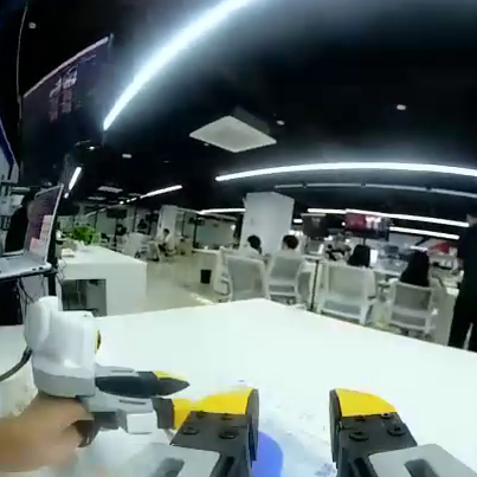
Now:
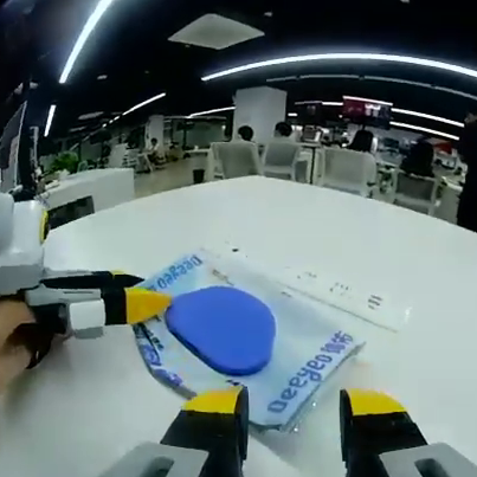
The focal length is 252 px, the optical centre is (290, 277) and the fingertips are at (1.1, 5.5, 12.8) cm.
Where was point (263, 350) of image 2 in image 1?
[273, 474]
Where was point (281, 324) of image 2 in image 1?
[286, 455]
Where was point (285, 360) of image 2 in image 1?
out of view
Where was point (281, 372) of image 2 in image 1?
out of view
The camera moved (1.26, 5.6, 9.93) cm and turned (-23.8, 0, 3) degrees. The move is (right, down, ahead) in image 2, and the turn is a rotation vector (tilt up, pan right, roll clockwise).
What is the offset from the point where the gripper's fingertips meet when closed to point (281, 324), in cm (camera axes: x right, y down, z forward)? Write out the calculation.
Match in image 1: (286, 455)
Lens distortion: too large to triangulate
Estimated depth ≈ 21.0 cm
Right of the camera = (x − centre x) × depth ÷ focal length = (281 − 290) × 21.0 ÷ 252 = -0.8 cm
Down from the camera = (y − centre y) × depth ÷ focal length = (324 − 277) × 21.0 ÷ 252 = 3.9 cm
From the fingertips = (right, down, depth) − fingertips = (-0.8, 3.9, 21.0) − (1.1, 5.5, 12.8) = (-1.9, -1.6, 8.2) cm
Between the fingers? no
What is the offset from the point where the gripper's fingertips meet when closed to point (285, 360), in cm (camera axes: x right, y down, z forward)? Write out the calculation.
Match in image 1: out of view, so can't triangulate
Estimated depth ≈ 17.7 cm
Right of the camera ≈ -0.4 cm
Down from the camera ≈ 6.0 cm
From the fingertips = (right, down, depth) − fingertips = (-0.4, 6.0, 17.7) − (1.1, 5.5, 12.8) = (-1.5, 0.5, 4.9) cm
Between the fingers? no
